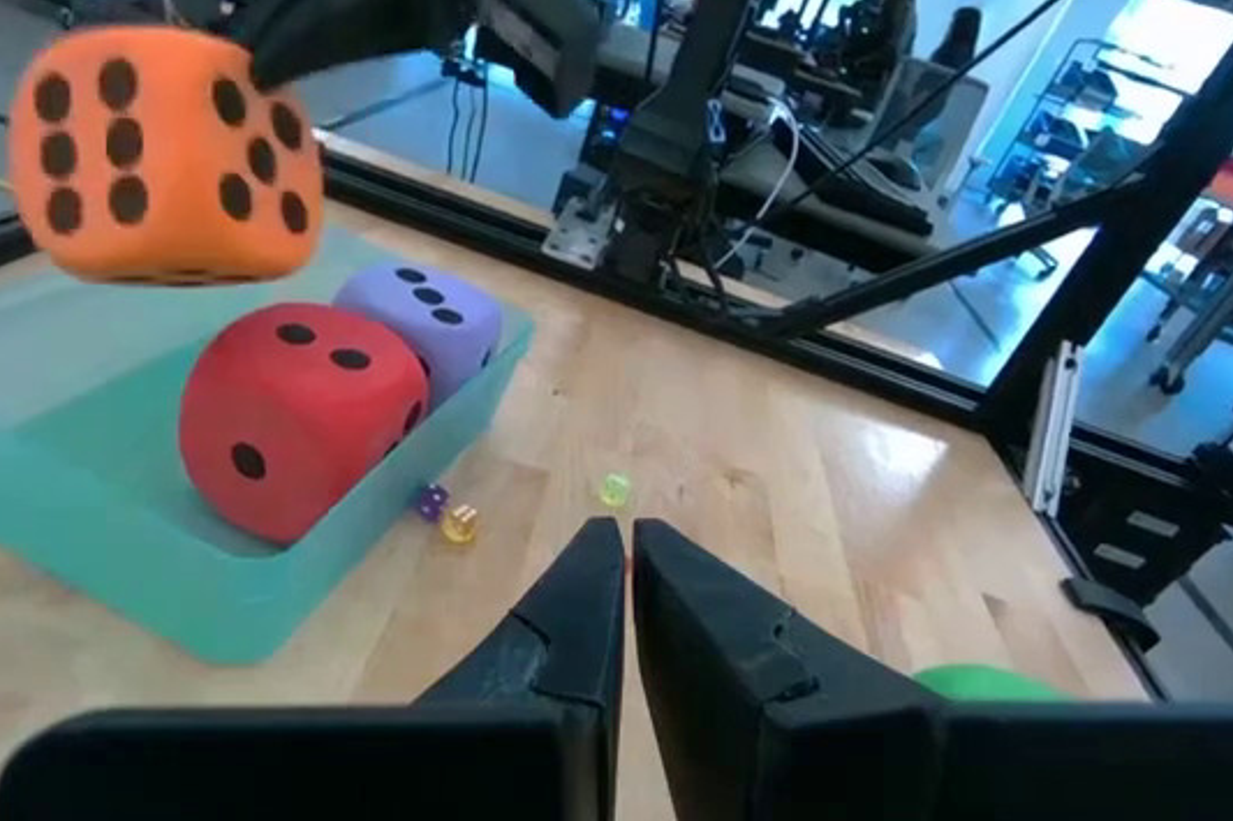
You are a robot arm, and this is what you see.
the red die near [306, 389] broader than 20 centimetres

no

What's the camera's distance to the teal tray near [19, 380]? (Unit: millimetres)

Somewhere near 351 millimetres.

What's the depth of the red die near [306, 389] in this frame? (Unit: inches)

Roughly 11.5 inches from the viewpoint.

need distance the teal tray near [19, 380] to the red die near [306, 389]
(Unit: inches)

Somewhere around 6.6 inches.

